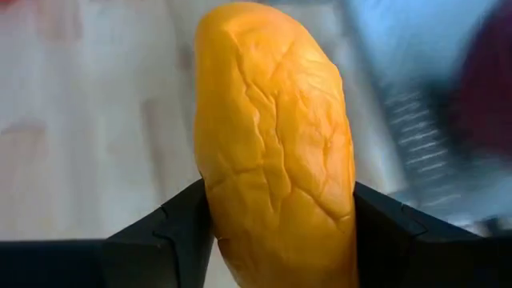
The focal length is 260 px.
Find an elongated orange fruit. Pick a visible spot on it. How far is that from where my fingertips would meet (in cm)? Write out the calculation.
Where the fingertips would meet: at (280, 187), depth ≈ 10.9 cm
Elongated orange fruit: at (274, 153), depth ≈ 7.3 cm
Ahead = object depth - fingertip depth = 7.3 - 10.9 = -3.6 cm
Right of the fingertips ≈ -0.5 cm
Down from the fingertips ≈ -1.6 cm
Total distance = sqrt(ahead^2 + right^2 + down^2) = sqrt((-3.6)^2 + (-0.5)^2 + (-1.6)^2) = 4.0 cm
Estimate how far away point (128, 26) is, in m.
0.298
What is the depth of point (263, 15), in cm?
8.7
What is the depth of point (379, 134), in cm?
35.5
